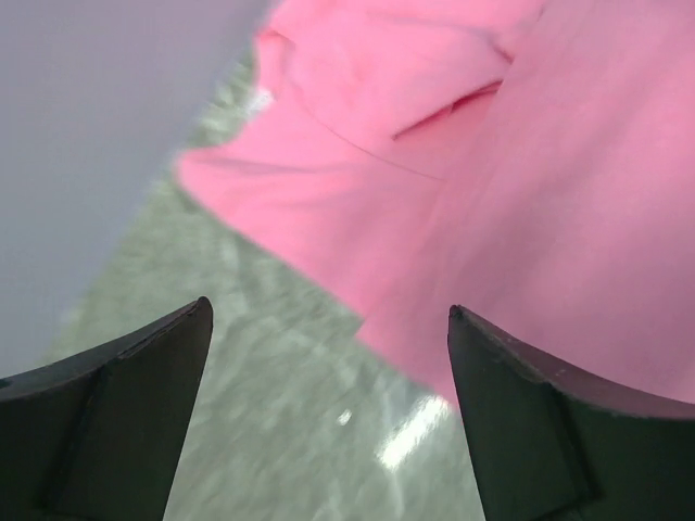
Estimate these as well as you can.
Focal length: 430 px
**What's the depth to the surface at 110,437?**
8.6cm from the camera.

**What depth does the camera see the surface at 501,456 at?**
9.8cm.

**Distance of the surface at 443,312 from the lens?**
About 26.7cm from the camera.

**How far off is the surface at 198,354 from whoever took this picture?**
It's roughly 13.6cm from the lens.

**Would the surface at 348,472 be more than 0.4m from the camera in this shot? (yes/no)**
no

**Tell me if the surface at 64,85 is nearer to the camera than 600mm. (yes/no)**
yes

